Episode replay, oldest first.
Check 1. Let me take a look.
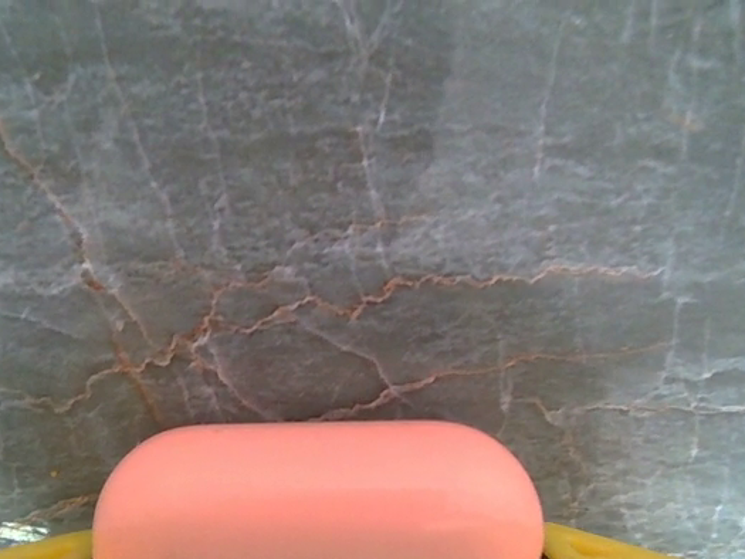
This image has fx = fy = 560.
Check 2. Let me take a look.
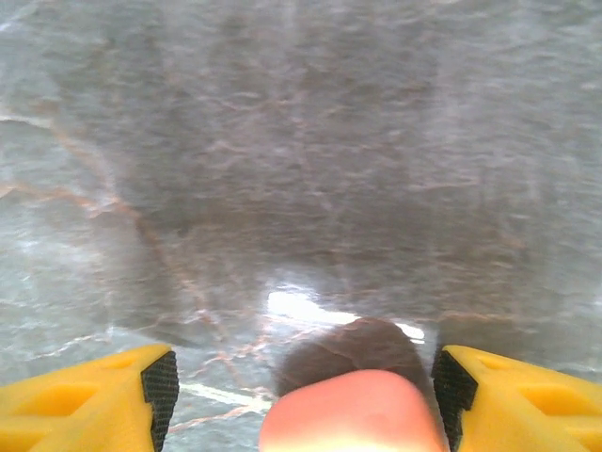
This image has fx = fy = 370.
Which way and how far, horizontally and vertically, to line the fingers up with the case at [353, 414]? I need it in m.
right by 0.011, down by 0.003

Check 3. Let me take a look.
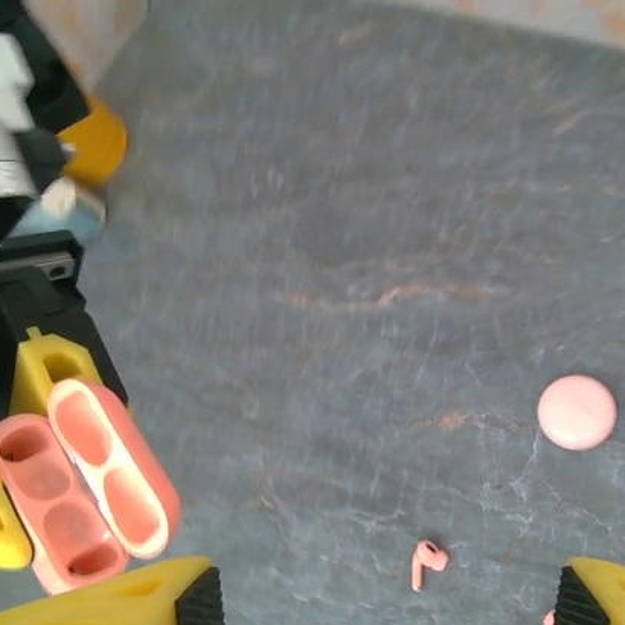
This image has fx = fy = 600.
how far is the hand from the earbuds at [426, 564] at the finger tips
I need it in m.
0.312

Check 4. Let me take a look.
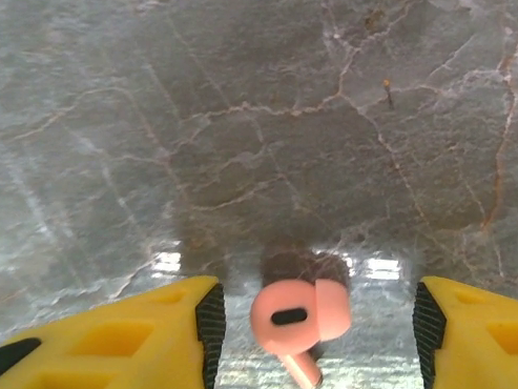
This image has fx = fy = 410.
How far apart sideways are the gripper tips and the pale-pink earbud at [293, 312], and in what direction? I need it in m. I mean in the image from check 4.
left by 0.006

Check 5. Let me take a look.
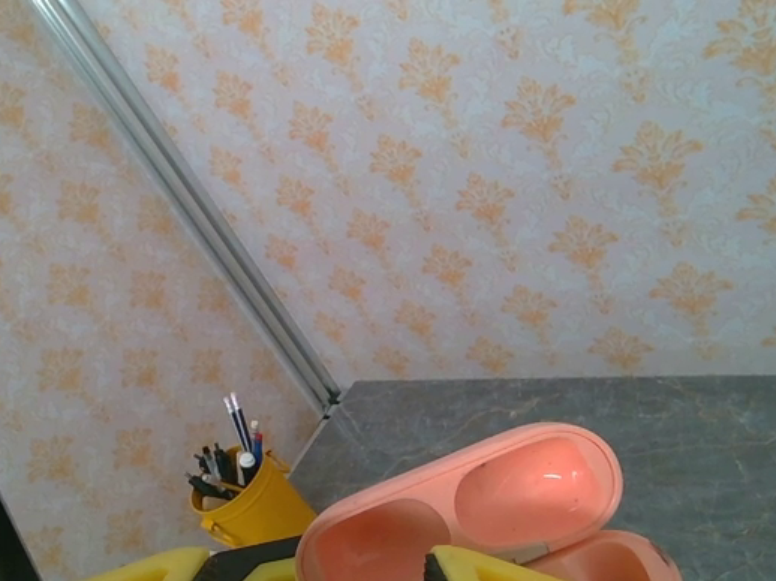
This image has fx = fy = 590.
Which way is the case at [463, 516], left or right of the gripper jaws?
right

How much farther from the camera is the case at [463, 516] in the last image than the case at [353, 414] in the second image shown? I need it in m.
0.024

